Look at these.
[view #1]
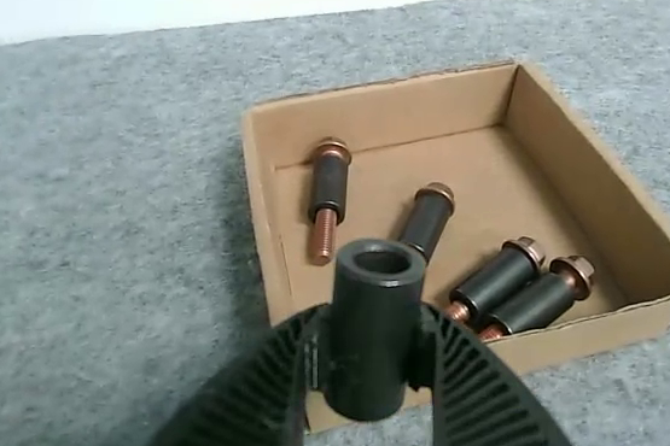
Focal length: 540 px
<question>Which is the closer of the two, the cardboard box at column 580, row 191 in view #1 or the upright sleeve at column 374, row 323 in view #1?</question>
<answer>The upright sleeve</answer>
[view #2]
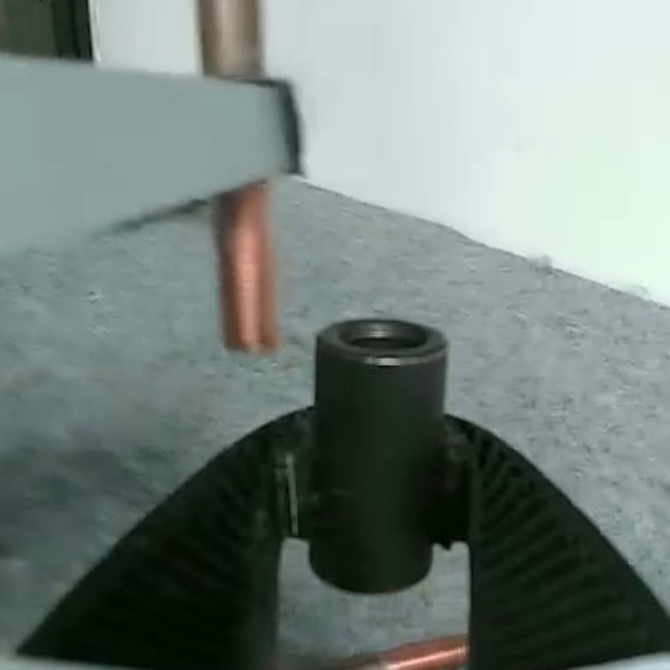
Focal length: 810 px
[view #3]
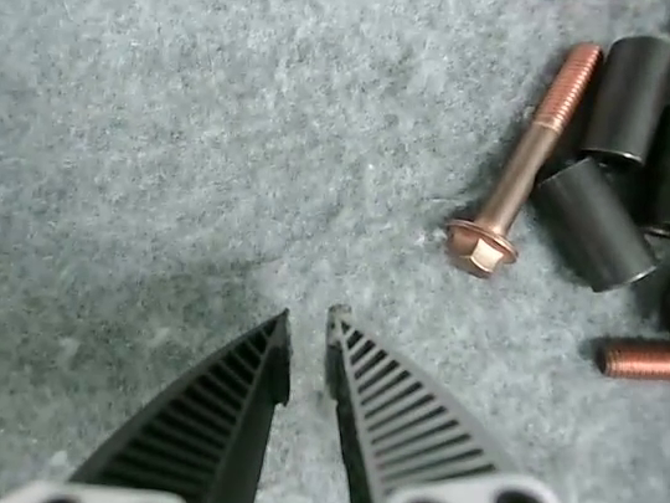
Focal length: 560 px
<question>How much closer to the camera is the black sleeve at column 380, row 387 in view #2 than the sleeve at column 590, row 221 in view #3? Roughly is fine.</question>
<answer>40 millimeters</answer>
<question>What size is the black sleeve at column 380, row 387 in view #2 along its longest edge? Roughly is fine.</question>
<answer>Approx. 40 millimeters</answer>
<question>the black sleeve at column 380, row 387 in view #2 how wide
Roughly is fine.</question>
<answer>Approx. 20 millimeters</answer>
